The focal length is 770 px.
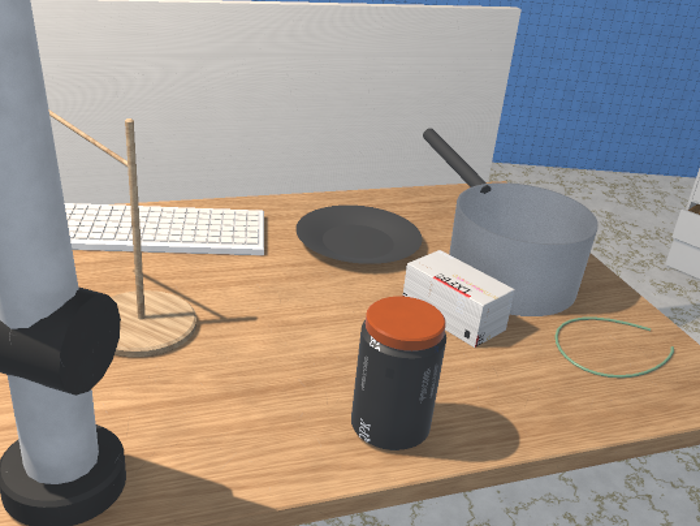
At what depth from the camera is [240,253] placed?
1.152 metres

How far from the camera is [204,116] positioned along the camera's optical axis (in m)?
1.329

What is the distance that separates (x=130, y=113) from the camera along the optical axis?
1286mm

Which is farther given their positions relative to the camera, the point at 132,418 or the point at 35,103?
the point at 132,418

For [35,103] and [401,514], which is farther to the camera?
[401,514]

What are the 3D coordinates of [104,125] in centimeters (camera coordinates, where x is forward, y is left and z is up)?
(128.2, 40.4, 22.6)

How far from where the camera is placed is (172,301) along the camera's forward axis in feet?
3.298

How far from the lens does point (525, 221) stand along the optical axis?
1212 millimetres

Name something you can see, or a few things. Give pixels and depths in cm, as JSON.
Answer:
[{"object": "pot", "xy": [527, 219], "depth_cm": 120.9}, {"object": "keyboard", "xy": [167, 229], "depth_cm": 116.9}, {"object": "plate", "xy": [358, 235], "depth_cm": 123.7}]

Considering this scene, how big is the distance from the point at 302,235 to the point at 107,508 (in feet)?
1.882

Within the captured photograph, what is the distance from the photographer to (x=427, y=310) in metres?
0.792

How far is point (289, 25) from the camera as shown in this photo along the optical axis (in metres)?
1.299

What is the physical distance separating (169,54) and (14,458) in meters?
0.754

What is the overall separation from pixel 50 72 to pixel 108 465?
2.418ft

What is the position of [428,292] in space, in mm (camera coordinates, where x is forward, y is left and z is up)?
(1028, -105, -39)

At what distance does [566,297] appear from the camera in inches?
42.65

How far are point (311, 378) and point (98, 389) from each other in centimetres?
24.2

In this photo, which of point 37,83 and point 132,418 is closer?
point 37,83
